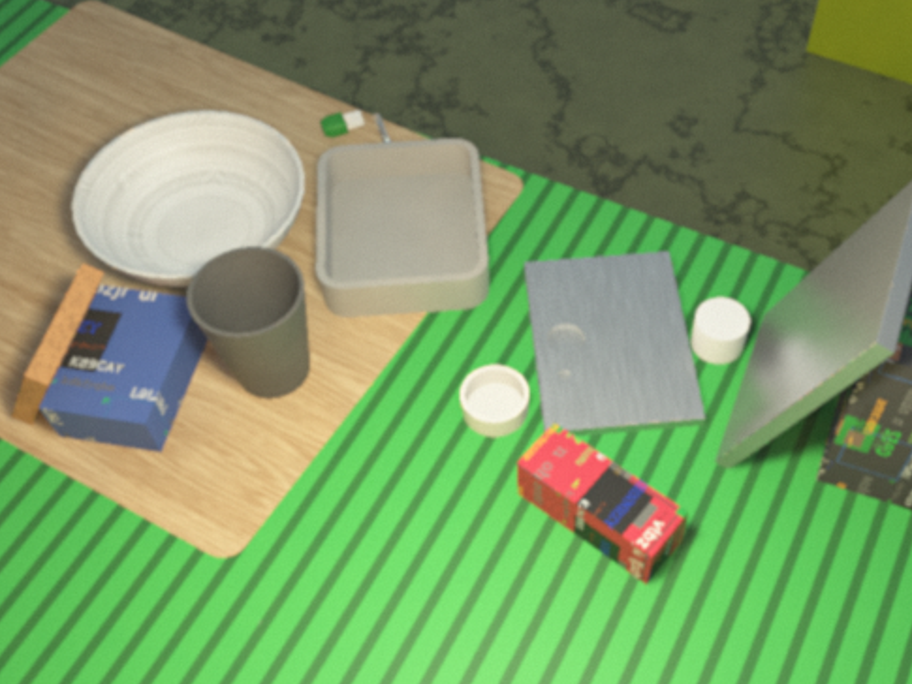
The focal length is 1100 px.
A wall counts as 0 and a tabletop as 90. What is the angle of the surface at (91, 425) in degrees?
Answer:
1
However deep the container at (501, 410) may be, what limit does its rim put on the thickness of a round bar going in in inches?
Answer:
1.7
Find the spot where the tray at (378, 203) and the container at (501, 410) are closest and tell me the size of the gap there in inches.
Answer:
2.8
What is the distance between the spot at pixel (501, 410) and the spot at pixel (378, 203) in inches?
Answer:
9.0
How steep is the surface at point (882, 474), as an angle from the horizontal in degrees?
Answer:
90
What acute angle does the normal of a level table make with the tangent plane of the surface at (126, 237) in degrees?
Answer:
54
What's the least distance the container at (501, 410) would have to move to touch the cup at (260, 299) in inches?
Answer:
4.5
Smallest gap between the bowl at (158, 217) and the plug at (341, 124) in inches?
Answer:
2.4
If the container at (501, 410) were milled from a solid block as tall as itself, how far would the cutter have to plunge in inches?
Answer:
0.7
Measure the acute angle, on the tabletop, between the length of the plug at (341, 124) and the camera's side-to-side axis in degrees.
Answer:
22
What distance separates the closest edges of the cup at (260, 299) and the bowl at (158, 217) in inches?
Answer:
1.2
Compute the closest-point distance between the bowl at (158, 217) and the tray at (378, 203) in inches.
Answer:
0.5
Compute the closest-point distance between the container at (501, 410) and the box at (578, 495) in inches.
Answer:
1.3
